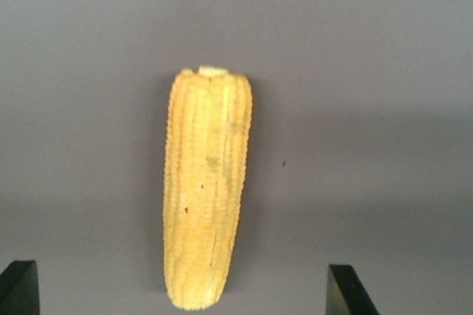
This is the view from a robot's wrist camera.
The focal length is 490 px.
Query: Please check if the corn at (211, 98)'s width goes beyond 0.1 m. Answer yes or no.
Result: no
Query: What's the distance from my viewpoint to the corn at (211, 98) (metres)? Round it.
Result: 0.29 m
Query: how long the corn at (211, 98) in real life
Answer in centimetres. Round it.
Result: 16 cm
